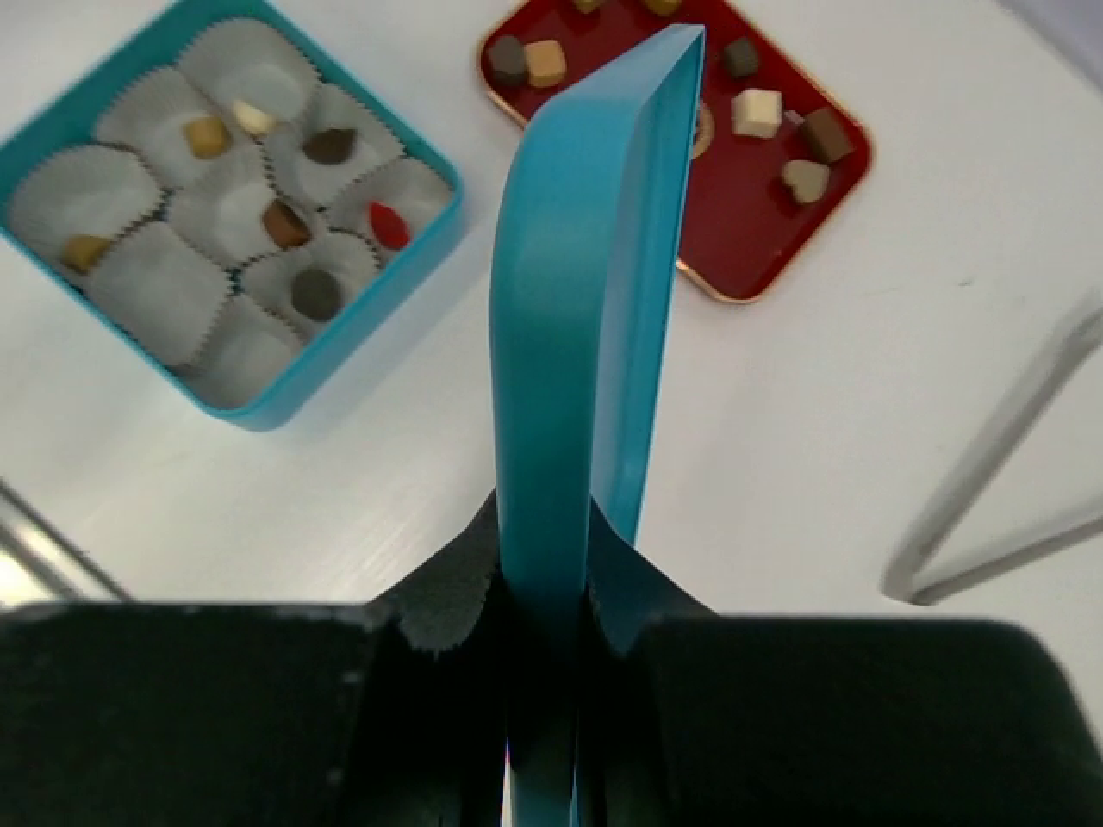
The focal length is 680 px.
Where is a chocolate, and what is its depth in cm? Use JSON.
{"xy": [331, 147], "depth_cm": 39.9}
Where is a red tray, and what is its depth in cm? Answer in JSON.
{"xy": [745, 231], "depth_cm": 43.9}
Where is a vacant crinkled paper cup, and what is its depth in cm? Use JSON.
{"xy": [90, 190], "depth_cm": 38.1}
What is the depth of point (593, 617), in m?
0.081
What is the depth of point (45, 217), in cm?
36.9
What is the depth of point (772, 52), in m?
0.448
